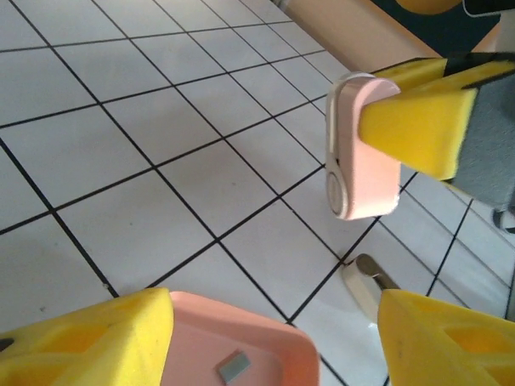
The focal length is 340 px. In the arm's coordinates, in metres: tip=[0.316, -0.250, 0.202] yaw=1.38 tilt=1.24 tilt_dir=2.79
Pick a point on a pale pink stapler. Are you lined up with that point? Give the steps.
Pale pink stapler: at (363, 177)
Going straight down, the gripper lands: below the image
Error right in the image ≈ 0.040 m
Error up in the image ≈ 0.062 m
Image right, in the arm's axes = (cos(yaw), sin(yaw)) = (cos(1.38), sin(1.38)) = (0.190, 0.982)
Image up, in the arm's axes = (-sin(yaw), cos(yaw)) = (-0.982, 0.190)
Move = error right × image right + error up × image up = 0.040 × (0.190, 0.982) + 0.062 × (-0.982, 0.190) = (-0.053, 0.051) m
New position = tip + move = (0.316, -0.250) + (-0.053, 0.051) = (0.263, -0.199) m
Length of the move = √((-0.053)² + 0.051²) = 0.074 m
Lined up (within 0.02 m)? 0.074 ≥ 0.02, so no
